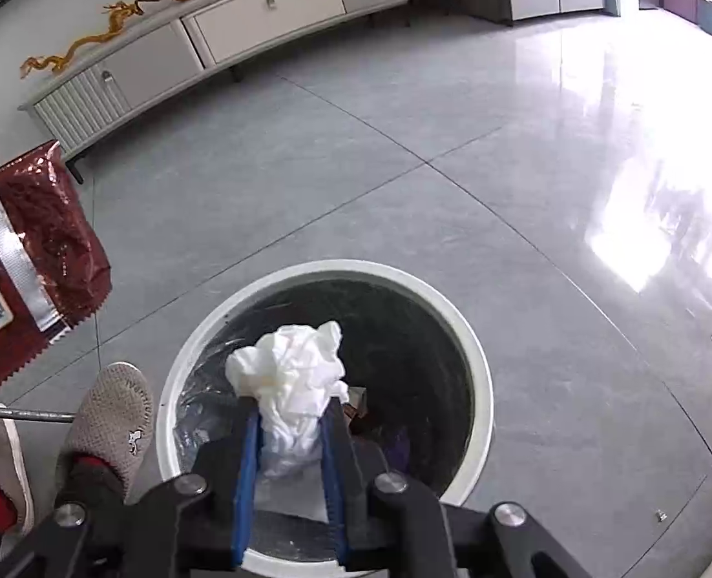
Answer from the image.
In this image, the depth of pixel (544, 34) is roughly 50.0 in.
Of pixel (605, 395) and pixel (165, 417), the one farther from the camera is pixel (605, 395).
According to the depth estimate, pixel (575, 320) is 21.4 in from the camera.
